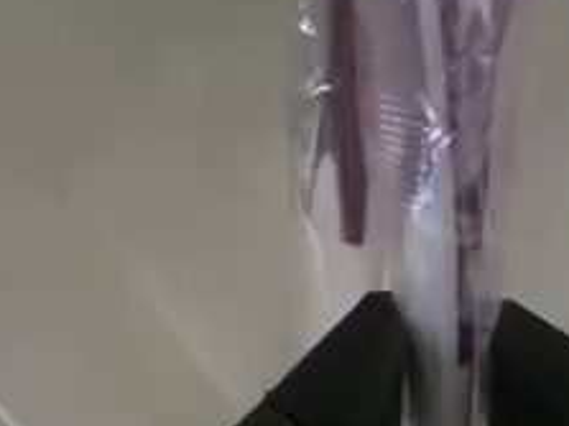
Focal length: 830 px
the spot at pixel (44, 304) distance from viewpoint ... 161 mm.
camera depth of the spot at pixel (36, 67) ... 139 mm.
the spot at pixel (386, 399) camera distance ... 78 mm.
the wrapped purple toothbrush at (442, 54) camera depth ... 89 mm.
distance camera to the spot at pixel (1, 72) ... 140 mm.
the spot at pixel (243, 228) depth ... 154 mm.
